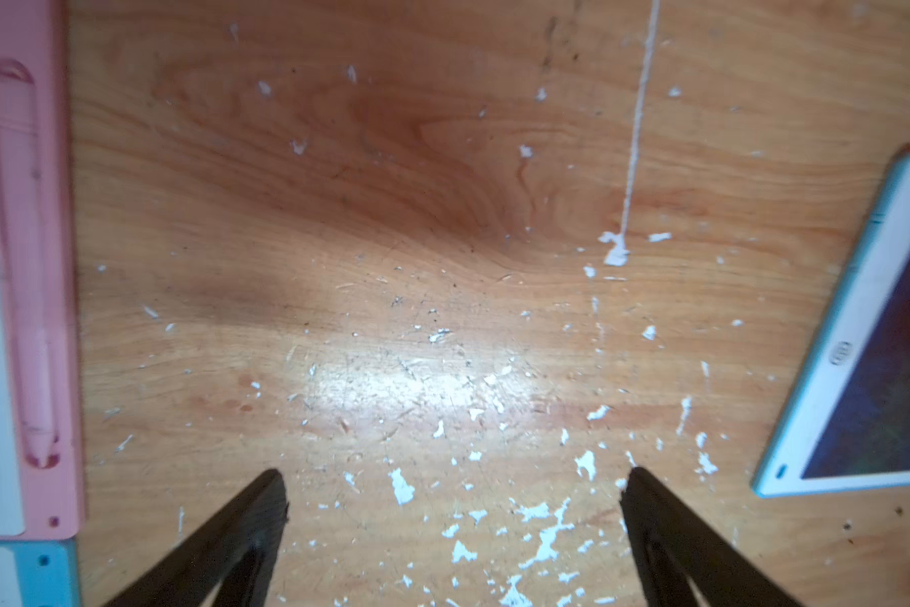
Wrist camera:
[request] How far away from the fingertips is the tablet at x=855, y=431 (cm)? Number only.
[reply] 28.0
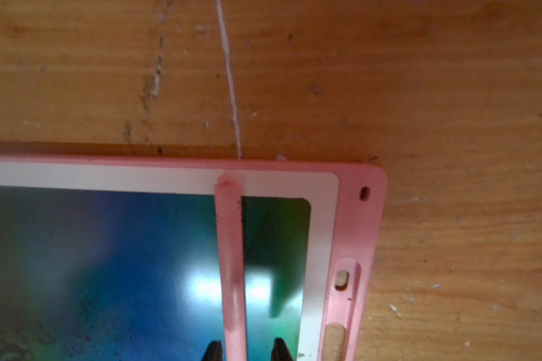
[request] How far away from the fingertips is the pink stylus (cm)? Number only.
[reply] 5.8
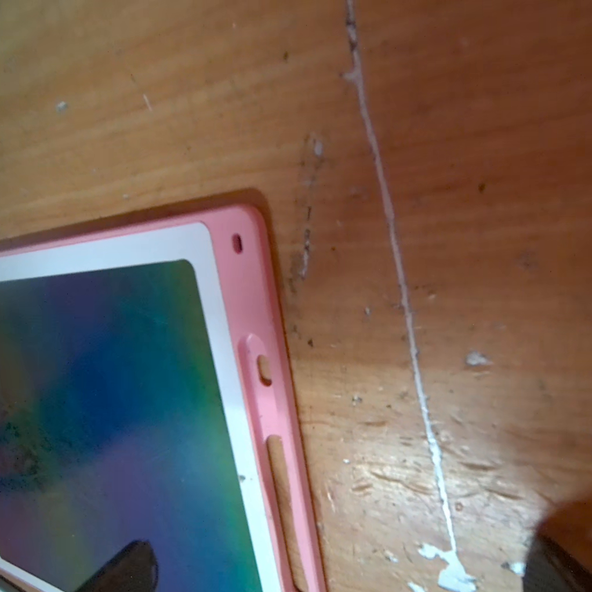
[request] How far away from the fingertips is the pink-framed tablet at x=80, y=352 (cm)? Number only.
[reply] 13.0
